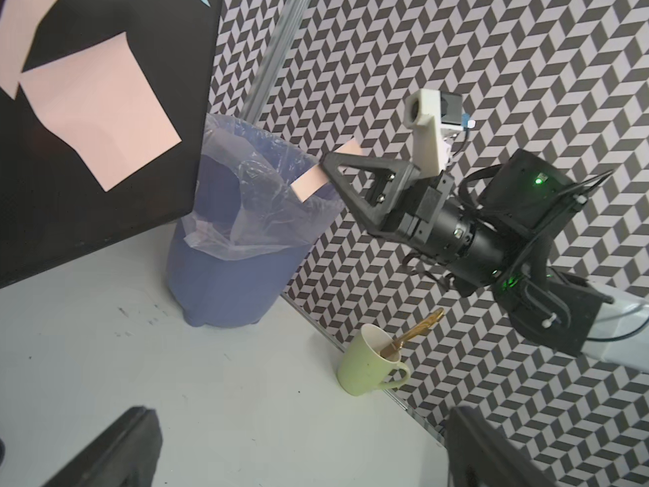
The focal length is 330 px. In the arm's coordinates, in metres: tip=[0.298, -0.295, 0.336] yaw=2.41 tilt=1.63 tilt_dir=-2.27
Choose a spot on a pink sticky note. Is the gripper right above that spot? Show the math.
Pink sticky note: at (92, 97)
Spot straight below the gripper: below the picture
Error right in the picture ≈ -0.141 m
Error up in the picture ≈ 0.161 m
Picture right, in the arm's axes = (cos(yaw), sin(yaw)) = (cos(2.41), sin(2.41)) = (-0.744, 0.668)
Picture up, in the arm's axes = (-sin(yaw), cos(yaw)) = (-0.668, -0.744)
Move = error right × picture right + error up × picture up = -0.141 × (-0.744, 0.668) + 0.161 × (-0.668, -0.744) = (-0.003, -0.214) m
Goal = tip + move = (0.298, -0.295) + (-0.003, -0.214) = (0.295, -0.509) m
Length of the move = √((-0.003)² + (-0.214)²) = 0.214 m
Lined up (within 0.02 m)? 0.214 ≥ 0.02, so no
